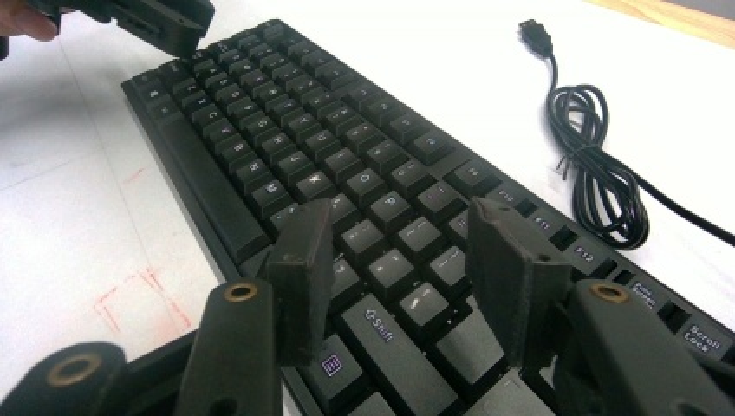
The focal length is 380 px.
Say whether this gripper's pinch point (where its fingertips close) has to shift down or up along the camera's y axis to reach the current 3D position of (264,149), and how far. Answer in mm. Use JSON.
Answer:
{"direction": "up", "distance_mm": 36}

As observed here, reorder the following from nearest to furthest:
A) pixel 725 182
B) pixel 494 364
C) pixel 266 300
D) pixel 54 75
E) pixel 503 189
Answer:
pixel 266 300
pixel 494 364
pixel 503 189
pixel 725 182
pixel 54 75

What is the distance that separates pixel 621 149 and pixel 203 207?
22.7 centimetres

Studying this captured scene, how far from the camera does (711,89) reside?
0.800 feet

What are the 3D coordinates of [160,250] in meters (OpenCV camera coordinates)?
(-0.102, 0.021, 0.185)

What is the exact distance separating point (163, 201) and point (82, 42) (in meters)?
0.235

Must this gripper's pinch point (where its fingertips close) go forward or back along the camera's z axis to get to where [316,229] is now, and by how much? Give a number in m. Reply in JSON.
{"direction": "back", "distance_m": 0.027}

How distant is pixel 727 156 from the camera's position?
205 millimetres

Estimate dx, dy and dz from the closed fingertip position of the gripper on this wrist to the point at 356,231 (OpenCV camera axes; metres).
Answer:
(-0.013, 0.004, 0.045)

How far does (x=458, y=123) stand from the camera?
23.2 centimetres

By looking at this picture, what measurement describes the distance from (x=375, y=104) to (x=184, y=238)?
123 mm

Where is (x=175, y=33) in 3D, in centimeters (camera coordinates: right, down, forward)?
(-11.4, -10.3, 22.3)

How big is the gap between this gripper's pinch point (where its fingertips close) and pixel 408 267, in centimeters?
3.8

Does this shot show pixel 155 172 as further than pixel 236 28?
No

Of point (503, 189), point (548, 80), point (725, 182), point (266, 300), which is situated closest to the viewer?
point (266, 300)

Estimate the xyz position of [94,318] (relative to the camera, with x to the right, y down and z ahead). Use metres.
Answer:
(-0.120, 0.049, 0.164)

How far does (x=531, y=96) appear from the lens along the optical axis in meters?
0.246

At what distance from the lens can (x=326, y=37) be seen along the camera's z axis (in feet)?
1.016

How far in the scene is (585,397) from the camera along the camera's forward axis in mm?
63

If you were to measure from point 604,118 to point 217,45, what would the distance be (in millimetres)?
259

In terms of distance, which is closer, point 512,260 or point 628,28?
point 512,260

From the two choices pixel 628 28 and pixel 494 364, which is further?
pixel 628 28

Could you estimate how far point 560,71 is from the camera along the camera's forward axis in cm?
26.3

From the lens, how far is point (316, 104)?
0.709ft

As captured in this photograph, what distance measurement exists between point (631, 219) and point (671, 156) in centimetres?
8.5

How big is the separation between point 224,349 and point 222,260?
0.373 ft

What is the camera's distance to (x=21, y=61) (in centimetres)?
31.3
